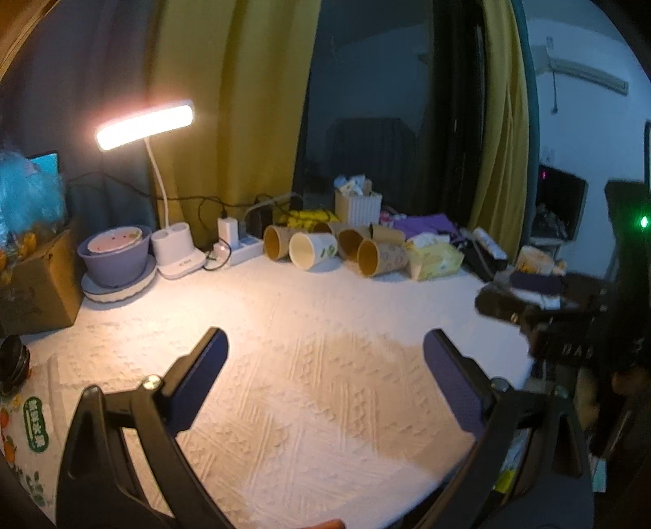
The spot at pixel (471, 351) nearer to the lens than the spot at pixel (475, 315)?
Yes

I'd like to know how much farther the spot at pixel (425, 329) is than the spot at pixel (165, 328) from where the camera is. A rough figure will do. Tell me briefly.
5 centimetres, approximately.

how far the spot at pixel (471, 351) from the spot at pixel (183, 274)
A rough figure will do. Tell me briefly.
About 52 centimetres apart.

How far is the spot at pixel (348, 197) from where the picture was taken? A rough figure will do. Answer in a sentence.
The depth is 60 centimetres.

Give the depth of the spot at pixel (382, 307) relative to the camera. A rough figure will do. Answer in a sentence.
It's about 40 centimetres away.

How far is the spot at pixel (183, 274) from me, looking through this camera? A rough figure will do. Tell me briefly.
Estimated at 44 centimetres.

